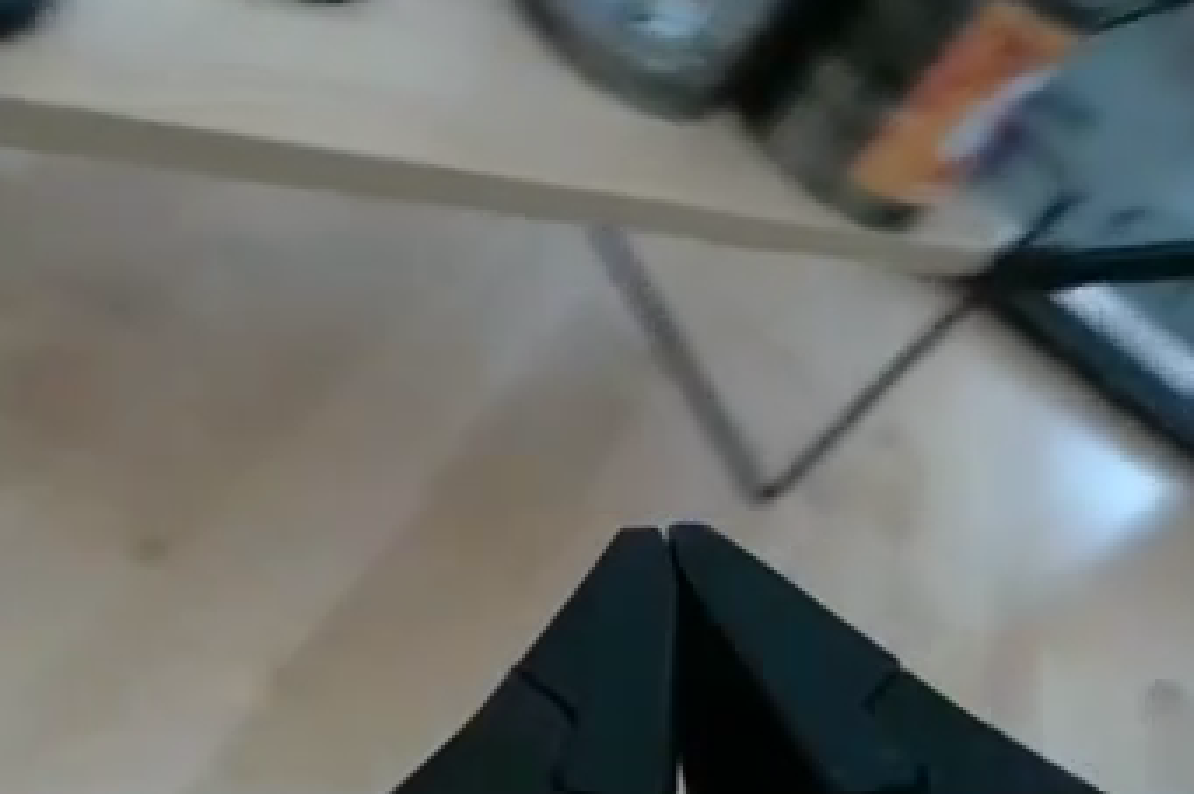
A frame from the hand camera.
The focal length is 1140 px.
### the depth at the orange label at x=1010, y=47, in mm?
Roughly 301 mm.

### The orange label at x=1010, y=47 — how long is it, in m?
Somewhere around 0.064 m.

